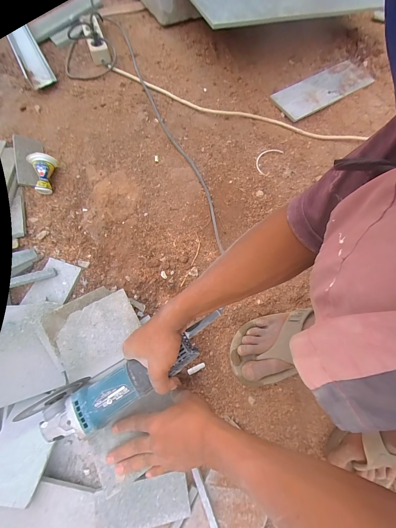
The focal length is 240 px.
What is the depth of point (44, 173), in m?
0.61
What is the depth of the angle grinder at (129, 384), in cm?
38.5
